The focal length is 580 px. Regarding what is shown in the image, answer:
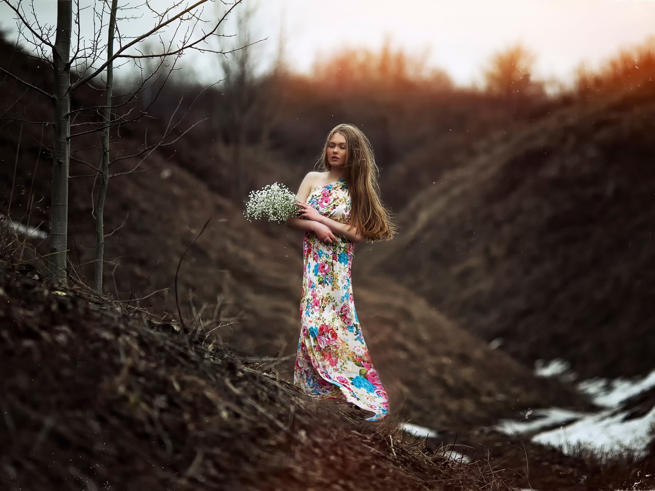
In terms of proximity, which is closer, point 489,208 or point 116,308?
point 116,308

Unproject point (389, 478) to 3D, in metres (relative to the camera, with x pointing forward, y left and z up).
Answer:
(2.98, -0.32, -1.19)

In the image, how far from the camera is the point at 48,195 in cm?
875

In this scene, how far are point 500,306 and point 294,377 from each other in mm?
10094

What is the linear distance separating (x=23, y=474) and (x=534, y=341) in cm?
1101

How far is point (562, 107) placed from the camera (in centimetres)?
1973

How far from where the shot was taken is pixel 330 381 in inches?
165

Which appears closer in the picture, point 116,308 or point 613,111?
point 116,308

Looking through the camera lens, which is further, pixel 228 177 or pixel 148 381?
pixel 228 177

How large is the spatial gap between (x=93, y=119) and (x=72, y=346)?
8.05 meters

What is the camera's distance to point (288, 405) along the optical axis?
10.0ft

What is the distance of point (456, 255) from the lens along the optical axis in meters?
17.0

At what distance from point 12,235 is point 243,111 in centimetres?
1295

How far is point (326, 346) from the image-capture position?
14.1 feet

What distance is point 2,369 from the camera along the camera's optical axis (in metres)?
2.39

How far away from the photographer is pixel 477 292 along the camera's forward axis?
48.1 ft

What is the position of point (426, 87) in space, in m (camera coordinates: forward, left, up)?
(30.45, -5.20, 8.26)

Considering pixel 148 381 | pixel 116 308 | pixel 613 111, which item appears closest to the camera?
pixel 148 381

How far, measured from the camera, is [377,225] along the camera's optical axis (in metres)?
4.40

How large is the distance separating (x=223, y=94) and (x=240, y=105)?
60 centimetres

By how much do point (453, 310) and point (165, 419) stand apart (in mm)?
12856

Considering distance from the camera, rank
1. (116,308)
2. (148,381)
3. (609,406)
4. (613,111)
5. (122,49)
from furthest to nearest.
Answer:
(613,111) > (609,406) > (122,49) > (116,308) > (148,381)

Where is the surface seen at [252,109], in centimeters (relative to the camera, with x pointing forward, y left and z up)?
(1601, 205, 372)
